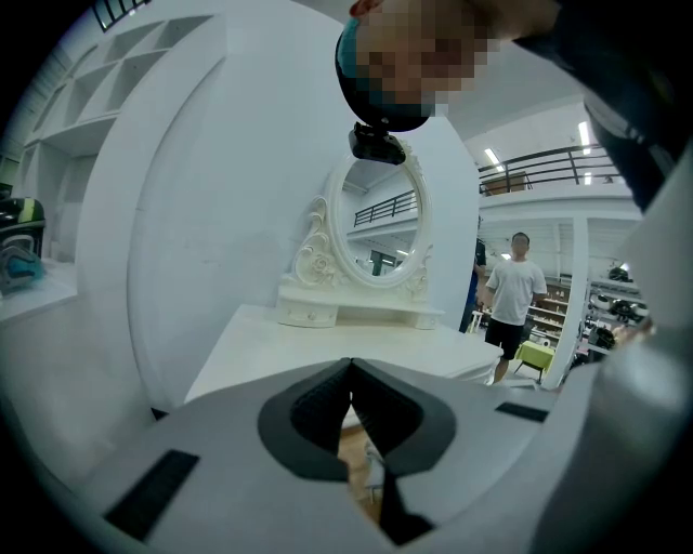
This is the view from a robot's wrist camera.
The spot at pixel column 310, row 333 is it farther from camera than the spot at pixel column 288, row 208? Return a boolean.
false
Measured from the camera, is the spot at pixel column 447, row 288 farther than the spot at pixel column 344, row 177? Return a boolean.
true
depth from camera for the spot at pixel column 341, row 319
Close to 53.1cm.
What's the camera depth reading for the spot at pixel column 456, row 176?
Somewhere near 87.1cm.
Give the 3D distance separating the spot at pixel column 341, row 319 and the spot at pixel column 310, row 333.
~15.9cm
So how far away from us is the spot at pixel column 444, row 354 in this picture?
41.7cm from the camera.
